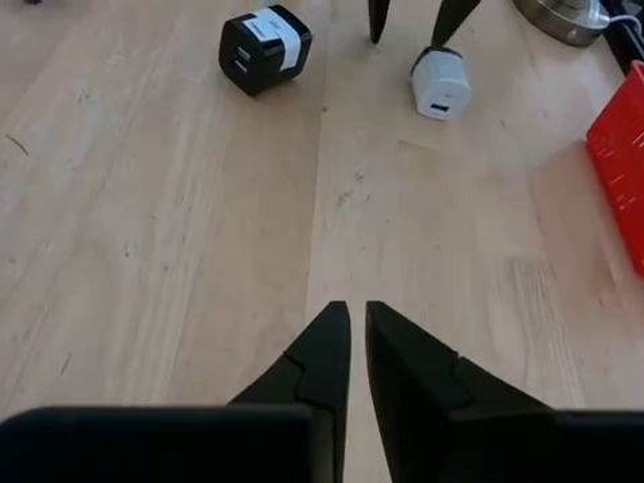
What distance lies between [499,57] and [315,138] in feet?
0.714

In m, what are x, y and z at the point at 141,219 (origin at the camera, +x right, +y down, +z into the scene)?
(-0.076, -0.009, 0.180)

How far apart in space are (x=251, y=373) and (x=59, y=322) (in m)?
0.070

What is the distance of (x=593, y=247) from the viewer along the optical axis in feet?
0.883

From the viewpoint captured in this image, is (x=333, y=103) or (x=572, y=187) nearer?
(x=333, y=103)

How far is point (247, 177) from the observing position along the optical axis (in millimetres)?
210

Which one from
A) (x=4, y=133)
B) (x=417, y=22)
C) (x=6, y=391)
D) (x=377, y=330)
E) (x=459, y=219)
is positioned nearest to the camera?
(x=377, y=330)

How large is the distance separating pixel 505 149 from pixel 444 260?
11.8 cm

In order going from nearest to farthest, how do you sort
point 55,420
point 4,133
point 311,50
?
point 55,420, point 4,133, point 311,50

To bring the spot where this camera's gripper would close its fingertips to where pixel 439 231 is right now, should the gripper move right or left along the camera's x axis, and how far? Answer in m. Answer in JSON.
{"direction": "right", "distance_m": 0.054}

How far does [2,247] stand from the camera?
0.156m

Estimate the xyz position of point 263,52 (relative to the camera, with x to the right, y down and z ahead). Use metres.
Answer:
(-0.030, -0.096, 0.220)

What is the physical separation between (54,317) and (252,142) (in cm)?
12.2

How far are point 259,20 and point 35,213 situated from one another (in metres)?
0.143

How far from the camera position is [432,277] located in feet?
0.707

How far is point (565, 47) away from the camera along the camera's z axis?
416 millimetres

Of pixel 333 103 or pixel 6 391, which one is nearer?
pixel 6 391

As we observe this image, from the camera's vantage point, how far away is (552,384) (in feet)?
0.672

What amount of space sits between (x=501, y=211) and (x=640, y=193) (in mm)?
96

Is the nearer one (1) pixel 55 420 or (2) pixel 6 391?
(1) pixel 55 420

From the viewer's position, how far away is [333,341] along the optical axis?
0.260 feet

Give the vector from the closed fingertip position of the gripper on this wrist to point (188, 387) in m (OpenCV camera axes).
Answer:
(-0.056, 0.032, 0.043)

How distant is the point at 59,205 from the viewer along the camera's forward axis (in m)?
0.171

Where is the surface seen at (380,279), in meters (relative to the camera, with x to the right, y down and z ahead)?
(0.027, 0.018, 0.204)

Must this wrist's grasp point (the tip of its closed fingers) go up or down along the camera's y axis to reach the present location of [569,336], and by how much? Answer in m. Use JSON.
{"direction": "down", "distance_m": 0.030}

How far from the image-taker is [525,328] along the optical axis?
8.57 inches

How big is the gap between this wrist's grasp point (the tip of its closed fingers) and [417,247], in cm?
12.1
